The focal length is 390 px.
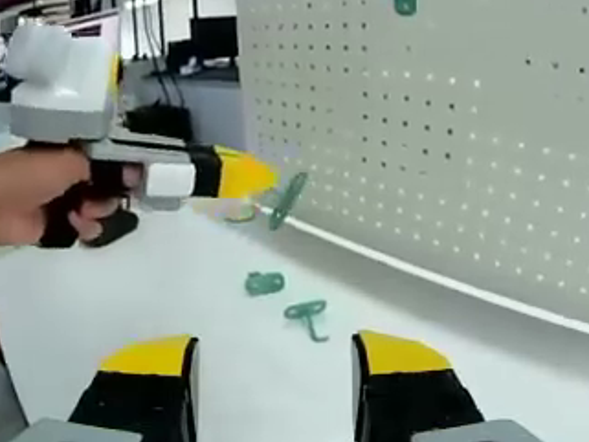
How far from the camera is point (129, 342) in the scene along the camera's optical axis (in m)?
0.36

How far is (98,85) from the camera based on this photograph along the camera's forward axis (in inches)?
7.67

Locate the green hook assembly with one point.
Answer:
(287,200)

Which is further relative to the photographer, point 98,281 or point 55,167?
point 98,281

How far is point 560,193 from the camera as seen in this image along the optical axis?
0.30 m

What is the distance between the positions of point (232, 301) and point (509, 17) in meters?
0.40

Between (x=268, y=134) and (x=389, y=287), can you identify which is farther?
(x=268, y=134)

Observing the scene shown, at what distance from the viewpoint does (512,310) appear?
1.226 ft

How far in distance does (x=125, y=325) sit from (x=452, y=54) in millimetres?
433

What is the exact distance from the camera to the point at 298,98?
0.48 m

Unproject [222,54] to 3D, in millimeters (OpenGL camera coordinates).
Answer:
(-547, 1266, -2733)

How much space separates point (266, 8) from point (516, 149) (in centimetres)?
35.7

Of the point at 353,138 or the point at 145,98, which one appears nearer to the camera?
the point at 353,138

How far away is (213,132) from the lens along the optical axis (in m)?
2.46

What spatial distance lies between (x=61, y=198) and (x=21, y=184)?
0.03 metres

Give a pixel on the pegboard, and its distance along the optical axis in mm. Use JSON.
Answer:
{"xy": [566, 125], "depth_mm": 277}

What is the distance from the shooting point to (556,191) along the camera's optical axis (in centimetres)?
30.5

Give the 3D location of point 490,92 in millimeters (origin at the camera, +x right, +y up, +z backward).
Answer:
(186, 113, -316)

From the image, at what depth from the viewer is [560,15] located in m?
0.24
